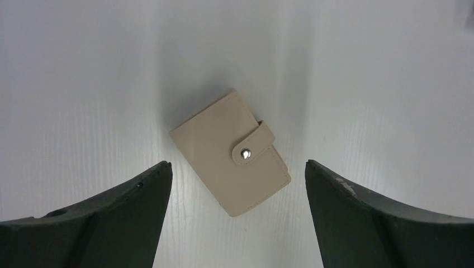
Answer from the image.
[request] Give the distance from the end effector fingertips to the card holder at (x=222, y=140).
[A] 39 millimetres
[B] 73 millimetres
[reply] [B] 73 millimetres
